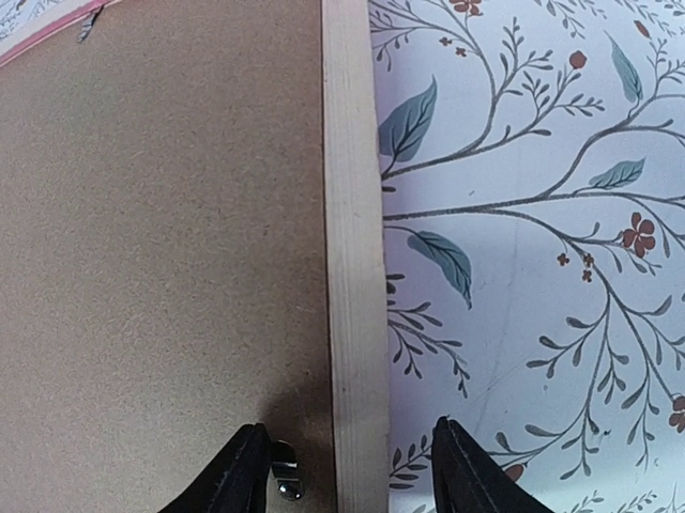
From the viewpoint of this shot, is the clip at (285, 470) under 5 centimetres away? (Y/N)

N

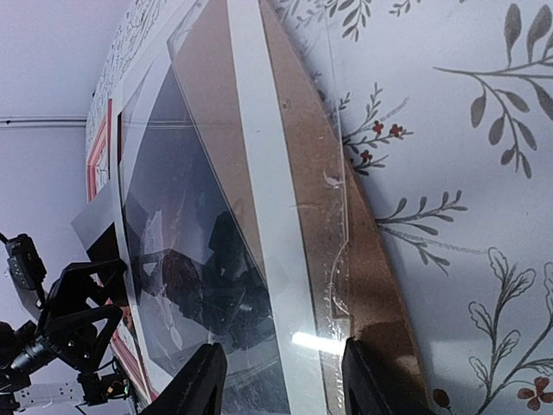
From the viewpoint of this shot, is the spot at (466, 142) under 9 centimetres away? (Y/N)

Y

